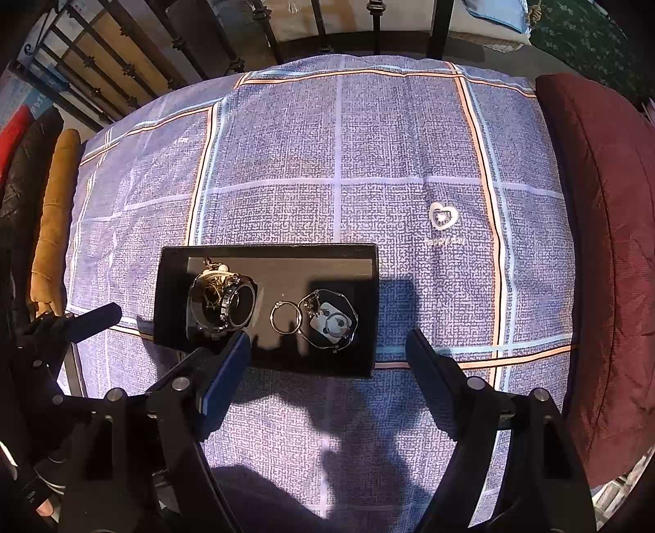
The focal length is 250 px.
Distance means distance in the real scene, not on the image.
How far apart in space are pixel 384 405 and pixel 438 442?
65 mm

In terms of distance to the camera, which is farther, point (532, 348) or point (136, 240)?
point (136, 240)

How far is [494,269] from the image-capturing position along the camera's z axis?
0.186 metres

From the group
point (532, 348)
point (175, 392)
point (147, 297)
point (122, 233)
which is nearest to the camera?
point (175, 392)

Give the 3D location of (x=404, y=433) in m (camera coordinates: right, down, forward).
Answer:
(0.070, 0.149, 0.181)

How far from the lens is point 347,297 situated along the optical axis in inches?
8.39

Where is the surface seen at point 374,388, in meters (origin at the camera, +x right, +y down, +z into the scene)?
(0.041, 0.105, 0.196)

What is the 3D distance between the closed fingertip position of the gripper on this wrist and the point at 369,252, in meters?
0.085

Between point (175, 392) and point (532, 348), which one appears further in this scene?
point (532, 348)

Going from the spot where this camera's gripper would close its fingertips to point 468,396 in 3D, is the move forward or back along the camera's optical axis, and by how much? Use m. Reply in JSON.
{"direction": "back", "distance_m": 0.066}

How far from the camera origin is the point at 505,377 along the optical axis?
168mm

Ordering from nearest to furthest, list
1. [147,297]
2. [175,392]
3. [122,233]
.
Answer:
[175,392] < [147,297] < [122,233]

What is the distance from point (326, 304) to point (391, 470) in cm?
17.3

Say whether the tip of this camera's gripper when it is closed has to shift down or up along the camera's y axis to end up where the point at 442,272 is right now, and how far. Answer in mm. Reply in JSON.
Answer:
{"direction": "up", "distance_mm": 31}

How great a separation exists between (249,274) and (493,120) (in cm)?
31.5

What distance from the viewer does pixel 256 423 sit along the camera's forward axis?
7.94 inches

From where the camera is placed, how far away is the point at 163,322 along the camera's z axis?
20.5 centimetres

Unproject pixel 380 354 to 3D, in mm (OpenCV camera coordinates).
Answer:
(47, 76, 203)

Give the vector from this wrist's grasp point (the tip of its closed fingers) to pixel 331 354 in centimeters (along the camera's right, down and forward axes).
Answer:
(0.3, 3.9, 7.7)

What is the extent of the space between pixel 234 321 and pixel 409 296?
0.514 feet

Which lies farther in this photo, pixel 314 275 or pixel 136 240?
pixel 136 240

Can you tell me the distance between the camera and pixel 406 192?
222mm

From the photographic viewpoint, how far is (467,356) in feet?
0.589

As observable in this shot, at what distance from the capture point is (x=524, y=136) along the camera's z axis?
192mm

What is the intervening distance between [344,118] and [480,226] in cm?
17.6

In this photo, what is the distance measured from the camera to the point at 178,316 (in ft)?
0.748

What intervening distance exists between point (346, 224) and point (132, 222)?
28.7 centimetres
